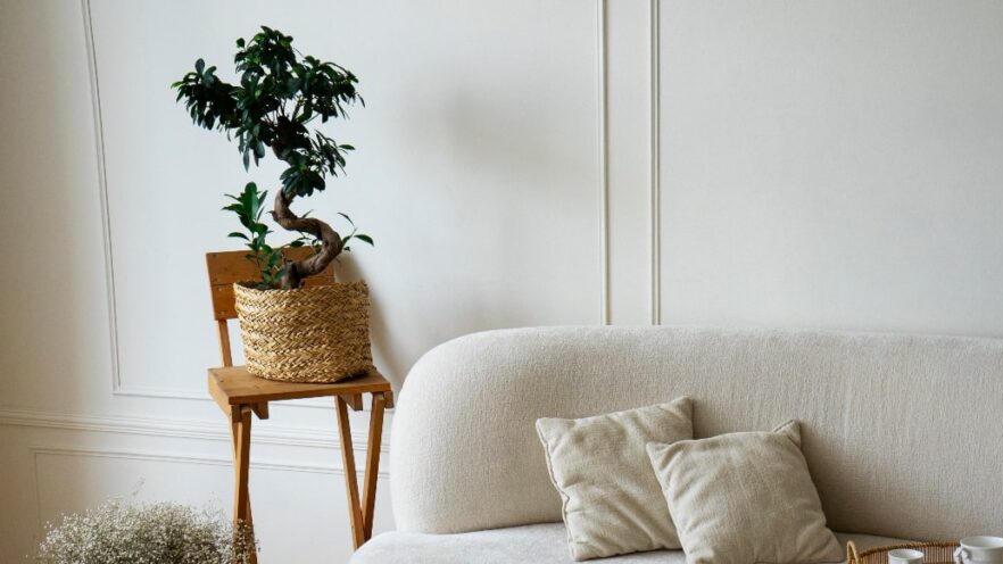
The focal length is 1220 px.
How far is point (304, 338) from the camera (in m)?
2.928
